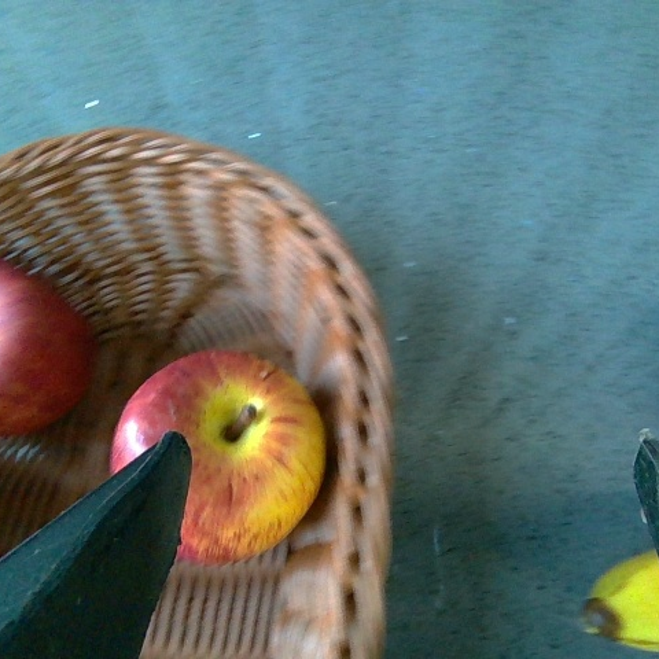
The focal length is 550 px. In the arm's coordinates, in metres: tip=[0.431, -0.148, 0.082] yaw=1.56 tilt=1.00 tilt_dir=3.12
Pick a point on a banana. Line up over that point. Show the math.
Banana: pixel (615, 617)
Spot straight below the gripper: (380, 506)
Error right in the picture ~ 0.088 m
Error up in the picture ~ -0.026 m
Picture right, in the arm's axes = (cos(yaw), sin(yaw)) = (cos(1.56), sin(1.56)) = (0.011, 1.000)
Picture up, in the arm's axes = (-sin(yaw), cos(yaw)) = (-1.000, 0.011)
Move = error right * picture right + error up * picture up = 0.088 * (0.011, 1.000) + (-0.026) * (-1.000, 0.011) = (0.027, 0.088) m
Target = tip + move = (0.431, -0.148) + (0.027, 0.088) = (0.458, -0.060) m
Length of the move = sqrt(0.027**2 + 0.088**2) = 0.092 m
Lined up already (within 0.02 m)? 0.092 >= 0.02, so no
